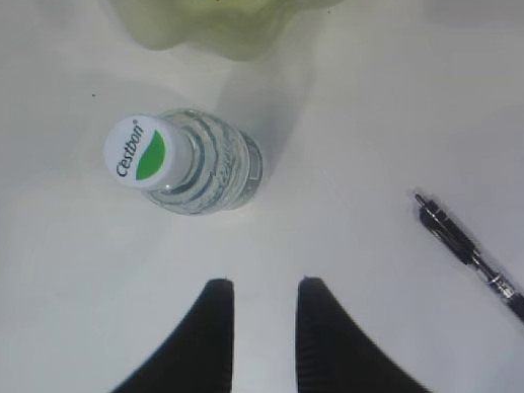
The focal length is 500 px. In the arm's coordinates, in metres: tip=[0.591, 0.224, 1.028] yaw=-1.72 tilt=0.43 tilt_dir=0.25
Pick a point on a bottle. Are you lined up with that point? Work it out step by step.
Bottle: pixel (192, 164)
Spot straight below the gripper: (319, 237)
Gap right in the picture ≈ -0.048 m
Gap up in the picture ≈ 0.042 m
Picture right, in the arm's axes = (cos(yaw), sin(yaw)) = (cos(-1.72), sin(-1.72)) = (-0.149, -0.989)
Picture up, in the arm's axes = (-sin(yaw), cos(yaw)) = (0.989, -0.149)
Move = gap right × picture right + gap up × picture up = -0.048 × (-0.149, -0.989) + 0.042 × (0.989, -0.149) = (0.049, 0.041) m
Target = tip + move = (0.591, 0.224) + (0.049, 0.041) = (0.640, 0.265) m
Distance to move = √(0.049² + 0.041²) = 0.064 m
Lined up (within 0.02 m)? 0.064 ≥ 0.02, so no
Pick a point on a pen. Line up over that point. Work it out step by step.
Pen: pixel (433, 218)
Spot straight below the gripper: (319, 237)
Gap right in the picture ≈ 0.080 m
Gap up in the picture ≈ 0.016 m
Picture right, in the arm's axes = (cos(yaw), sin(yaw)) = (cos(-1.72), sin(-1.72)) = (-0.149, -0.989)
Picture up, in the arm's axes = (-sin(yaw), cos(yaw)) = (0.989, -0.149)
Move = gap right × picture right + gap up × picture up = 0.080 × (-0.149, -0.989) + 0.016 × (0.989, -0.149) = (0.004, -0.082) m
Target = tip + move = (0.591, 0.224) + (0.004, -0.082) = (0.595, 0.142) m
Distance to move = √(0.004² + (-0.082)²) = 0.082 m
Lined up to begin with (within 0.02 m)? 0.082 ≥ 0.02, so no
